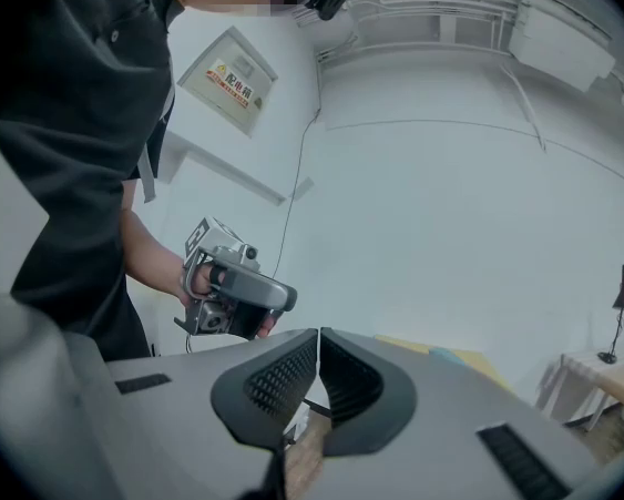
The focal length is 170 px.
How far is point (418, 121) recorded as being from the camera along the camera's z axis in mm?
856

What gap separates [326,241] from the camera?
1.082 m

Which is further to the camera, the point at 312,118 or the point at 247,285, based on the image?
the point at 312,118

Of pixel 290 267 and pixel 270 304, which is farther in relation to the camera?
pixel 290 267

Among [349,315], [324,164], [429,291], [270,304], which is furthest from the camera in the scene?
[324,164]

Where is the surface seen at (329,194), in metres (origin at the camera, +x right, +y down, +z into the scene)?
(0.119, -0.379, 1.110)

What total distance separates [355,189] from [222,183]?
0.780 metres

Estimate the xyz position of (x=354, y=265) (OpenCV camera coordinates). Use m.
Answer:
(0.250, 0.093, 0.980)

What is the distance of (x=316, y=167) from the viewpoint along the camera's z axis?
1.186m

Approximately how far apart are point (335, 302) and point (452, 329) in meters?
0.693

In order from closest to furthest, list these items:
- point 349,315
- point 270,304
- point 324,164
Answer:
point 270,304 → point 349,315 → point 324,164

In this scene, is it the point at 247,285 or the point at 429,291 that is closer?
the point at 247,285

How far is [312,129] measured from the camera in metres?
1.143

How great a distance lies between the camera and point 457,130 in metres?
0.728

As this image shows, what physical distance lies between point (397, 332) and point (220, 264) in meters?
0.961

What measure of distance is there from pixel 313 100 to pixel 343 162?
2.298 ft

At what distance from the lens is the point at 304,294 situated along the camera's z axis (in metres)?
1.108

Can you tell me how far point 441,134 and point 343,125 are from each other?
0.722m

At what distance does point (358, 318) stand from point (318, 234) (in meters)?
0.588

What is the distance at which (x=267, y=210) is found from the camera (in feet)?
3.477

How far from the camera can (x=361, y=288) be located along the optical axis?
0.941 metres

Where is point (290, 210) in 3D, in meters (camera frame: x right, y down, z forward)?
(-0.159, -0.298, 1.238)

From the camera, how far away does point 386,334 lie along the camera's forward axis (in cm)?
84.1
